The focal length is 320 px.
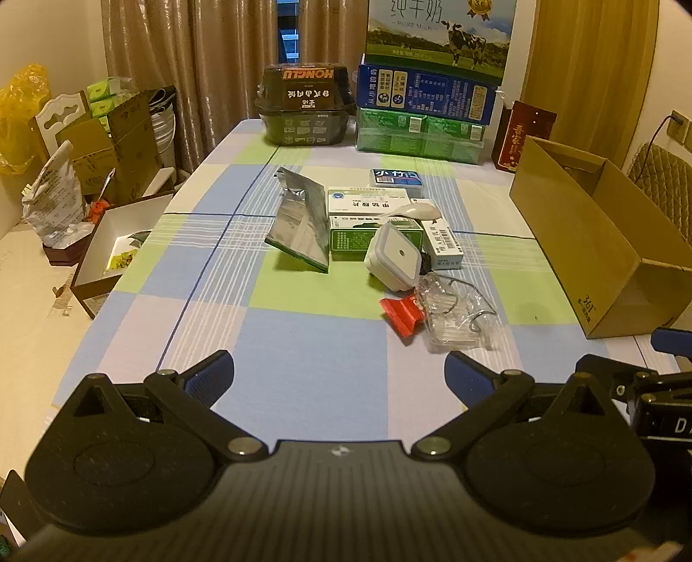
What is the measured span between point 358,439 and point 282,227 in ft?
0.784

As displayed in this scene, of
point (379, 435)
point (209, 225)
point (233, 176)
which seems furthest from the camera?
point (233, 176)

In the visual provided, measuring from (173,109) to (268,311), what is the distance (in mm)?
1526

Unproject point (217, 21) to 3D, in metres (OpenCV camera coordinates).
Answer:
(-0.584, -1.208, 1.104)

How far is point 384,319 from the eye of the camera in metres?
0.329

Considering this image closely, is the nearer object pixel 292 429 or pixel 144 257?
pixel 292 429

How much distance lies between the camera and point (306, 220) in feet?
1.253

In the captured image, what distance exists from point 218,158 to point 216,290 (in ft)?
1.212

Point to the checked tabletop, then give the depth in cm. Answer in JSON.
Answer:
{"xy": [303, 346], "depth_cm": 30.2}

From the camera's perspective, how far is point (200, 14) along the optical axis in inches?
41.46

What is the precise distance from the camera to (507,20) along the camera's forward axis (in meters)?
0.391

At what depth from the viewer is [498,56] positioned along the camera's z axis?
449 mm

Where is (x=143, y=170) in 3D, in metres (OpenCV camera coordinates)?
(-0.812, -0.432, 1.109)

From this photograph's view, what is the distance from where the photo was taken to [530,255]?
1.378 feet

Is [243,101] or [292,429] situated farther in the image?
[243,101]

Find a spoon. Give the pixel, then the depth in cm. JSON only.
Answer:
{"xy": [411, 212], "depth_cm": 41.6}

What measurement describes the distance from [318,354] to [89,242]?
0.749 metres

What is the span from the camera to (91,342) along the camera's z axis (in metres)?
0.279

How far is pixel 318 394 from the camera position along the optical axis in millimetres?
266
